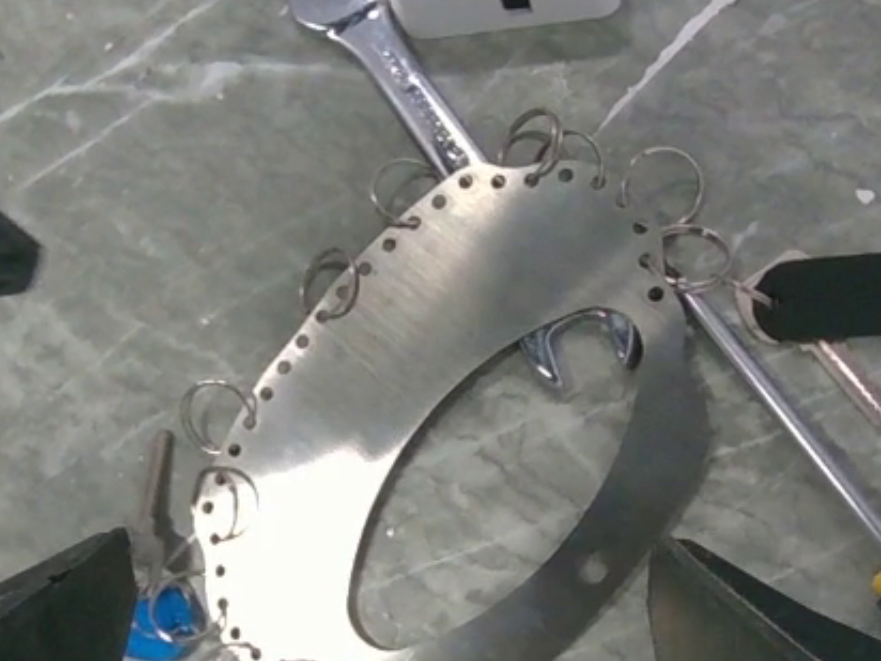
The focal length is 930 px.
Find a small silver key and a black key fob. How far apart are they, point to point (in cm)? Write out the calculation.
Small silver key: pixel (867, 394), depth ≈ 23.7 cm
Black key fob: pixel (860, 296), depth ≈ 24.0 cm
Gap across the image ≈ 2.6 cm
Depth gap = 24.0 - 23.7 = 0.3 cm
Total distance = sqrt(gap across the image^2 + depth gap^2) = sqrt(2.6^2 + 0.3^2) = 2.6 cm
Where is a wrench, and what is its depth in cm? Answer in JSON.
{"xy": [338, 7], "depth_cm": 29.4}
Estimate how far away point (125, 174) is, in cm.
31.4
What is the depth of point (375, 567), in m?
0.267
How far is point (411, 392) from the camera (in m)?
0.271
